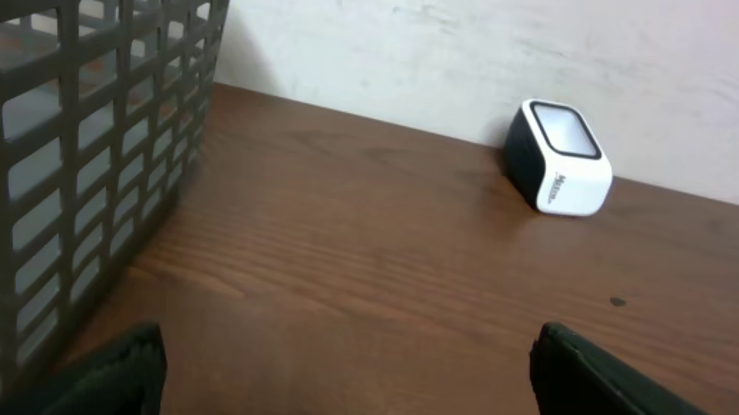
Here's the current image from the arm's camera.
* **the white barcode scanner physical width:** 11.7cm.
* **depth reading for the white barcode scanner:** 48.4cm.
